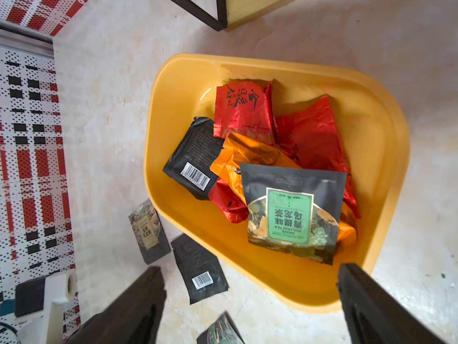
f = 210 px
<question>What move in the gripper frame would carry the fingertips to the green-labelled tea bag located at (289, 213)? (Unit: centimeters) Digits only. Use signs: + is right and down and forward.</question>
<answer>3.4, 3.0, 8.2</answer>
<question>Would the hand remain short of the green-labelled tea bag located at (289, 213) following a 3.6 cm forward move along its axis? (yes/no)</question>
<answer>yes</answer>
